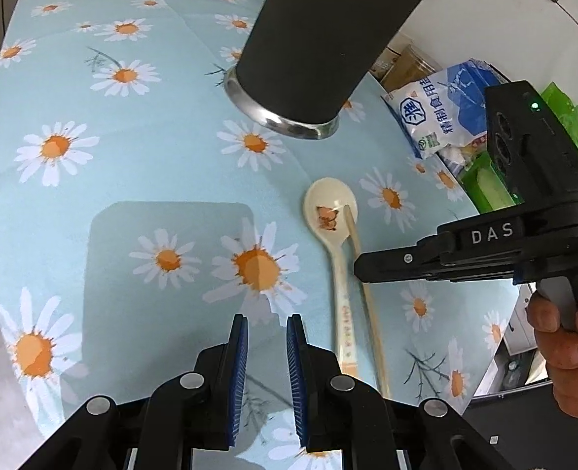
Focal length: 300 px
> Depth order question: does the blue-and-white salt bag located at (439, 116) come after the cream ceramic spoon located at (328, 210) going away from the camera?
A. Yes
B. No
A
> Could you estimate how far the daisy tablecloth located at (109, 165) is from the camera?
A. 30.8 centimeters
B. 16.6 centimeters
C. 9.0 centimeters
B
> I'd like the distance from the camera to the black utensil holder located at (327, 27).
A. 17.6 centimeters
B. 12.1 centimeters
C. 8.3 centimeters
A
